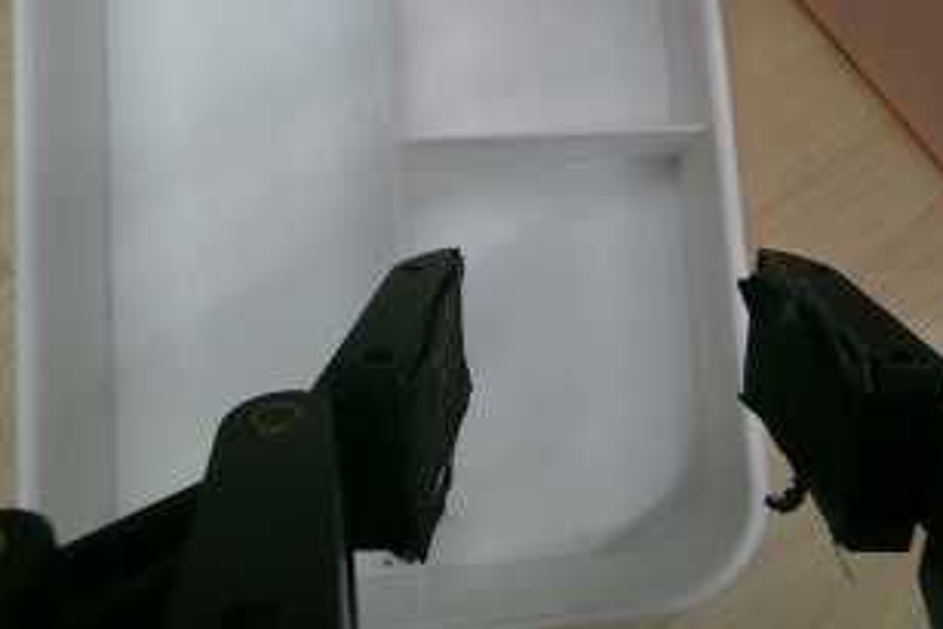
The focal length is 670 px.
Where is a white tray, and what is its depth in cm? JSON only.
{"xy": [351, 84], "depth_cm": 17.7}
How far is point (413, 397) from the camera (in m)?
0.077
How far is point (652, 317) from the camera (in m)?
0.181
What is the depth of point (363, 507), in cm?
7.7
